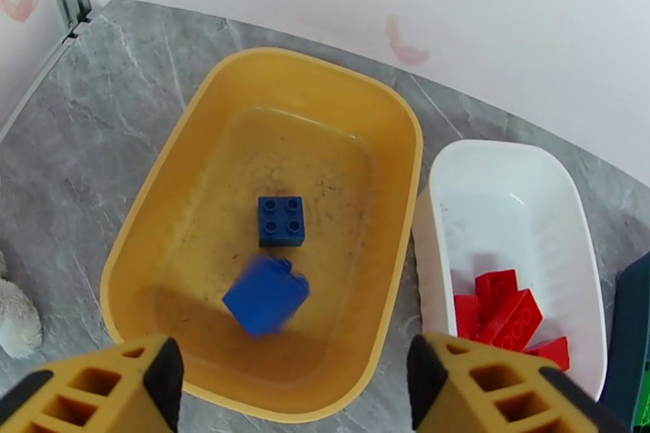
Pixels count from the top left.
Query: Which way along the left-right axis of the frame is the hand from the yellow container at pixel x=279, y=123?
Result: Right.
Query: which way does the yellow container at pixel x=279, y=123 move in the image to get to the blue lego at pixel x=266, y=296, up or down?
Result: Down.
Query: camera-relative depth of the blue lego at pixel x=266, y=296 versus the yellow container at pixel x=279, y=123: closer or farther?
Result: Closer.
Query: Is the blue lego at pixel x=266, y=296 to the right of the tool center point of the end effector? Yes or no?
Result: No.
